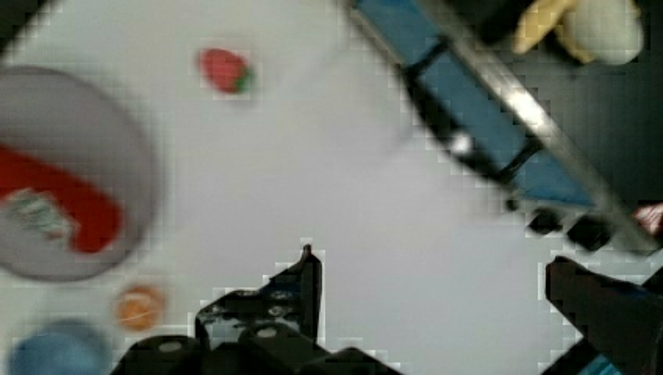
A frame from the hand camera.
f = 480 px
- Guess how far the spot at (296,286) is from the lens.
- Along the camera's viewing axis, the spot at (296,286) is 12.9 cm out.
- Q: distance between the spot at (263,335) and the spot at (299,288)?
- In the real scene, the spot at (263,335) and the spot at (299,288) are separated by 2.8 cm, point to point.
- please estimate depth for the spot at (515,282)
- The spot at (515,282) sits 52.4 cm from the camera.
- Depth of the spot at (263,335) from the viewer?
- The camera is separated from the spot at (263,335) by 10.1 cm.
